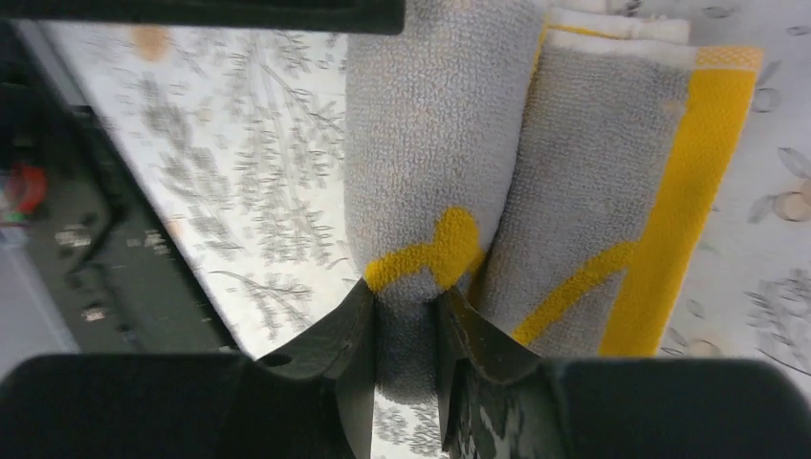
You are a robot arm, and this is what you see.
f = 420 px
the towel at pixel column 437, row 78 observed depth = 106mm.
the towel at pixel column 437, row 78 lateral offset from jaws = 8mm right.
